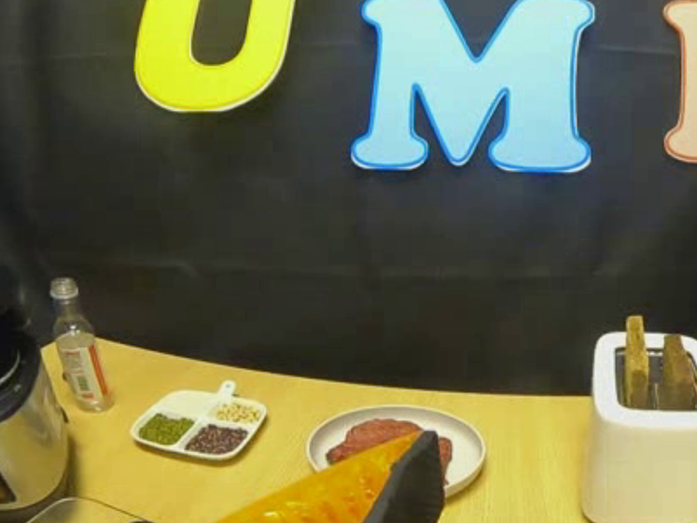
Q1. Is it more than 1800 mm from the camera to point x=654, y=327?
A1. no

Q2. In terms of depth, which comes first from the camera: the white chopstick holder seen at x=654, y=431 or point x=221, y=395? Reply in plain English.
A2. Comparing the white chopstick holder seen at x=654, y=431 with point x=221, y=395, the nearer to the camera is the white chopstick holder seen at x=654, y=431.

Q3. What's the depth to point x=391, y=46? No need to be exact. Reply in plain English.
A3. The depth at point x=391, y=46 is 821 mm.

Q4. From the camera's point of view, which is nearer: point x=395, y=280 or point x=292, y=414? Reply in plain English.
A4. Looking at point x=395, y=280 and point x=292, y=414, the camera sits closer to point x=292, y=414.

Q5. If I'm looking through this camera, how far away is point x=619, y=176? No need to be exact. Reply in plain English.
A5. The range from the camera to point x=619, y=176 is 791 mm.

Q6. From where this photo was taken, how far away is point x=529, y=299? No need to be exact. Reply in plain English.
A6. The distance from the camera to point x=529, y=299 comes out to 861 mm.

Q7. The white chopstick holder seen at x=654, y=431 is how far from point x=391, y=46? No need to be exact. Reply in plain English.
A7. The actual distance between point x=391, y=46 and the white chopstick holder seen at x=654, y=431 is close to 719 mm.

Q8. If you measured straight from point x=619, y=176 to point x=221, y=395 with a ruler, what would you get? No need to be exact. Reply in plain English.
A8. The distance of point x=619, y=176 from point x=221, y=395 is about 719 mm.

